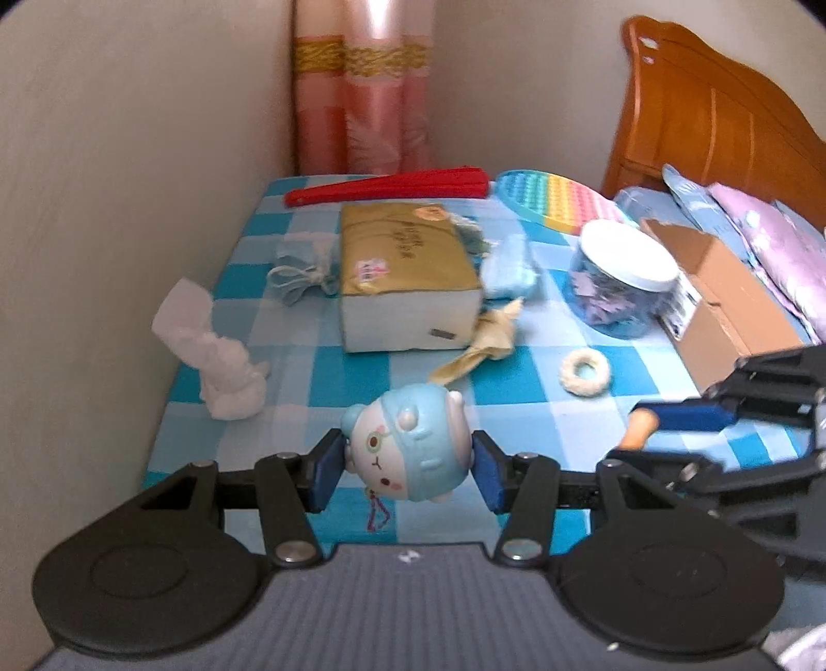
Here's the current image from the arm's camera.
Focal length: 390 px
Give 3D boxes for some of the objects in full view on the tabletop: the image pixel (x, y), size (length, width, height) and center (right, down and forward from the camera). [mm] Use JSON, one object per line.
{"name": "crumpled white tissue", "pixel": [233, 387], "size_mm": [64, 41, 78], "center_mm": [-122, 16, 215]}

